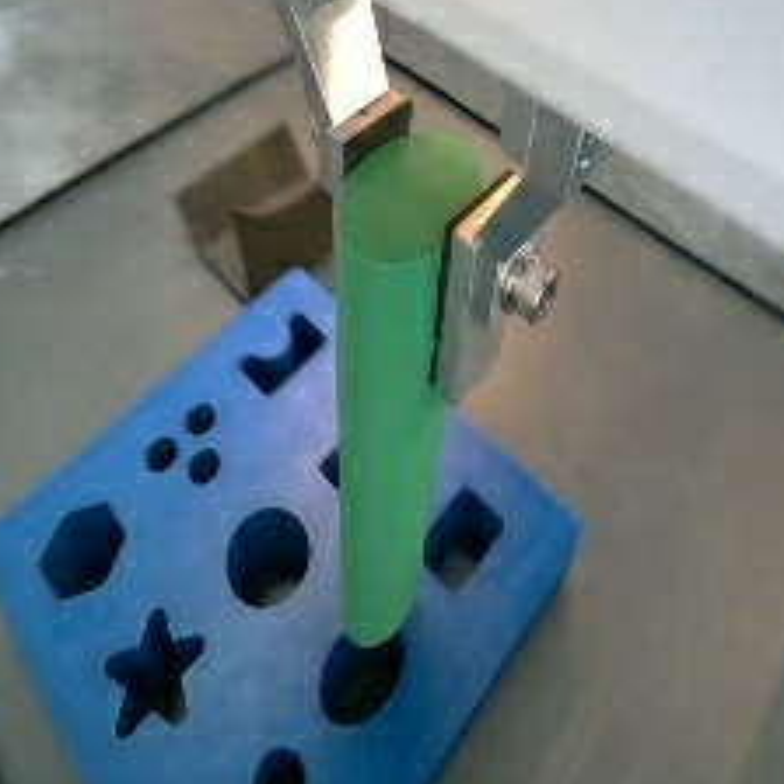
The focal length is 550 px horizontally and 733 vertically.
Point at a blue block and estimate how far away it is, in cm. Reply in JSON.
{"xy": [169, 600], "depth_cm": 26.9}
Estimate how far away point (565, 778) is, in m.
0.274
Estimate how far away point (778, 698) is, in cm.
29.0
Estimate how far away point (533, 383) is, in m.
0.394
